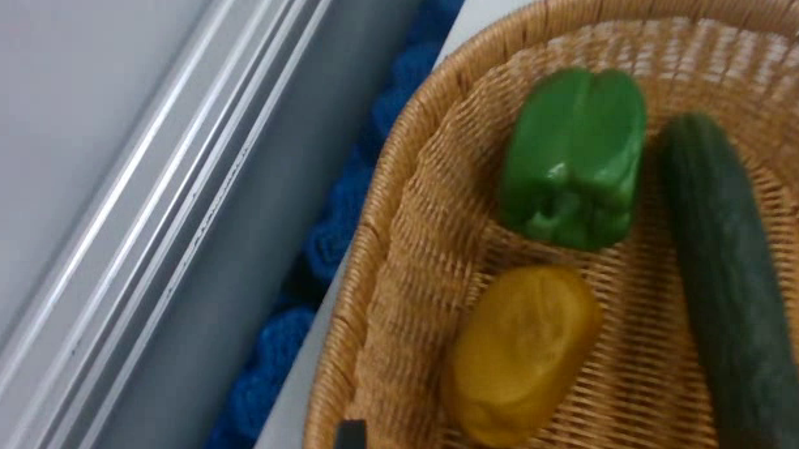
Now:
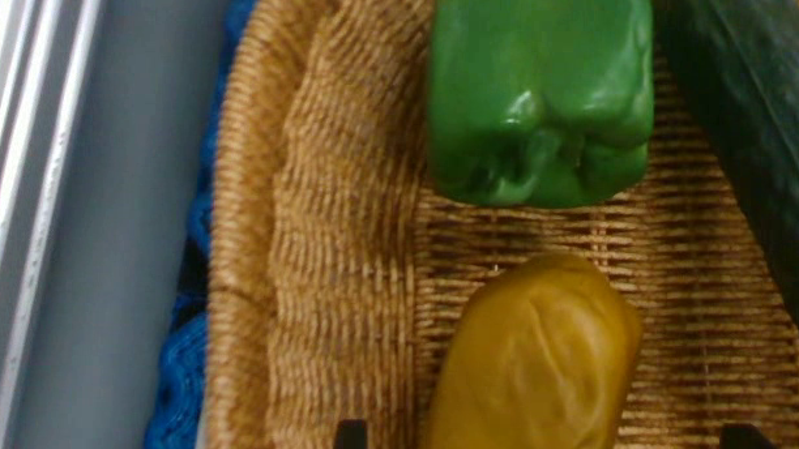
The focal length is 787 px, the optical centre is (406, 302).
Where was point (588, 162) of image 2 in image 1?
[593, 220]
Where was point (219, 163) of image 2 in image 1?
[381, 160]
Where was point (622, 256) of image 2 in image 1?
[604, 287]
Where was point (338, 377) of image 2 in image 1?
[410, 313]
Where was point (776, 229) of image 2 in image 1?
[689, 271]
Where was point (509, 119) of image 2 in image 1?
[549, 175]
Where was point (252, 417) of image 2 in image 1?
[363, 299]
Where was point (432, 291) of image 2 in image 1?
[480, 281]
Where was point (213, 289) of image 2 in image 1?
[361, 223]
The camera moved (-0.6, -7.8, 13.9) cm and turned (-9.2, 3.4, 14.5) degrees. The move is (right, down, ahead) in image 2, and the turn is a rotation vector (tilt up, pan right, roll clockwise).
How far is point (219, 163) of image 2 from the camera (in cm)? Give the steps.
Match in image 1: (381, 160)
Lens distortion: small
Corrected for the turn = (381, 160) rotated by (9.2, -3.4, -14.5) degrees = (280, 42)
Disparity in y = 42 - 163 = -121 px
Pixels from centre = 42 - 302 = -260 px
Depth = (focal length * move down - pixels from centre * move ahead) / disparity = (787 * (-7.8) - (-260) * 13.9) / (-121) = (-6138.6 - (-3614)) / (-121) = -2524.6 / (-121) = 20.9 cm
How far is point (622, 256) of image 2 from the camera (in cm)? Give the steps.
Match in image 1: (604, 287)
Lens distortion: small
Corrected for the turn = (604, 287) rotated by (9.2, -3.4, -14.5) degrees = (533, 117)
Disparity in y = 117 - 256 = -139 px
Pixels from centre = 117 - 302 = -185 px
Depth = (focal length * move down - pixels from centre * move ahead) / disparity = (787 * (-7.8) - (-185) * 13.9) / (-139) = (-6138.6 - (-2571.5)) / (-139) = -3567.1 / (-139) = 25.7 cm
